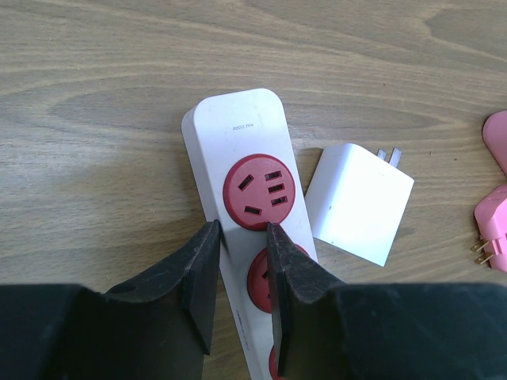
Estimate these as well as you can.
Prompt: In a horizontally flipped copy of this photo, is the white adapter block at <358, 194> to the right or left of the pink plug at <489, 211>?
Response: right

Prompt: Which word wrongly describes where the pink plug is relative to the white adapter block at <358, 194>, right or left?
Response: left

